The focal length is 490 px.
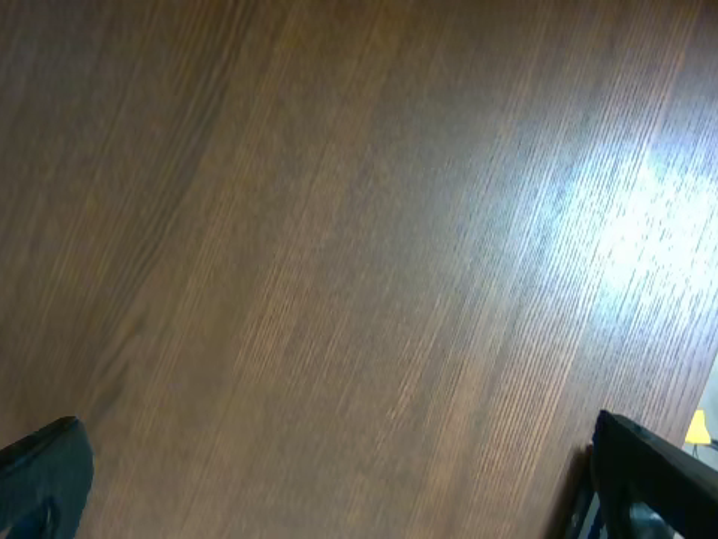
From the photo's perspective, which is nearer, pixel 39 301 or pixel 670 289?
pixel 39 301

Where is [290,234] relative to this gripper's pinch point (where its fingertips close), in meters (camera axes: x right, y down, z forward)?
(-0.040, -0.059, 0.237)

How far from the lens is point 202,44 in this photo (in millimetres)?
327

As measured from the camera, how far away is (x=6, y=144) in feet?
1.044

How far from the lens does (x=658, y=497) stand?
79 mm

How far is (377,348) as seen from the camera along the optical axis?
13.27 inches

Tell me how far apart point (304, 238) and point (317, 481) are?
168mm

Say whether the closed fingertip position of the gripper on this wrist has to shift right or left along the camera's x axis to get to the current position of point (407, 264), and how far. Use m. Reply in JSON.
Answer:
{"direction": "right", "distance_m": 0.040}

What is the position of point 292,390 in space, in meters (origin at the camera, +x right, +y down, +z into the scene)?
(-0.046, 0.083, 0.333)

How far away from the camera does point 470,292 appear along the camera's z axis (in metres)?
0.341

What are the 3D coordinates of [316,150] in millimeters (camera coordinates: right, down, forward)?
(-30, -82, 333)

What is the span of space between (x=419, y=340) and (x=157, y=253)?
190 mm

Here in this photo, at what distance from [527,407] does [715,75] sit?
10.41 inches

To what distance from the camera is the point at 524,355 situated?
344 millimetres

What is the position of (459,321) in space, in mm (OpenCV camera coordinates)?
(69, 36, 341)

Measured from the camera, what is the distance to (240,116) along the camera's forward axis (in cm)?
32.9

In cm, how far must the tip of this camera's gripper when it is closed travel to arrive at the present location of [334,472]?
26.3

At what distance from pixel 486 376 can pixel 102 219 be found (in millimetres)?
287

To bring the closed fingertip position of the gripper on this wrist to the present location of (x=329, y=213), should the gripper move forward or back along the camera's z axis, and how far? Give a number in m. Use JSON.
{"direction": "forward", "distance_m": 0.239}

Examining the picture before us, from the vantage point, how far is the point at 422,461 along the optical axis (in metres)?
0.339

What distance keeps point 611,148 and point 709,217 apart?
83 mm

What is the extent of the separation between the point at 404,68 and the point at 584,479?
310 mm

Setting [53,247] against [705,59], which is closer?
[53,247]

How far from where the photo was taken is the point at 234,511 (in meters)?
0.331
